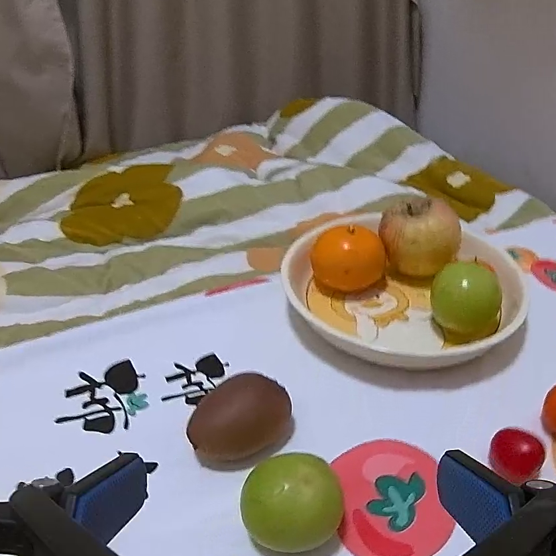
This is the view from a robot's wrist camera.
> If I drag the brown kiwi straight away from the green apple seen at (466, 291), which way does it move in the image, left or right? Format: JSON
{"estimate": "left"}
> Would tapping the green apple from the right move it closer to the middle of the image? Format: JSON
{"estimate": "yes"}
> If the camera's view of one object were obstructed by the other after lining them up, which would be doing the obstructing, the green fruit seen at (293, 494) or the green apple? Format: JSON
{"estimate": "the green fruit"}
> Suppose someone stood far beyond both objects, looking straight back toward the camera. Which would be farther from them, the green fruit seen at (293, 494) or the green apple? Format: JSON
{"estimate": "the green fruit"}
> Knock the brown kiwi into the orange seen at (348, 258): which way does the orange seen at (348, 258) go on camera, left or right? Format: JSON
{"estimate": "right"}
